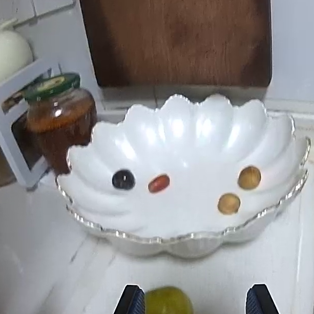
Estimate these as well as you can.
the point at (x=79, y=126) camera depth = 16.4 in
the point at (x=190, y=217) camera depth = 13.3 in
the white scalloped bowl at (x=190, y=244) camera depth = 9.5 in
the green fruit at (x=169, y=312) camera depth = 8.3 in
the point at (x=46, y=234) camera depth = 14.9 in
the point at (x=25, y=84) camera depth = 17.6 in
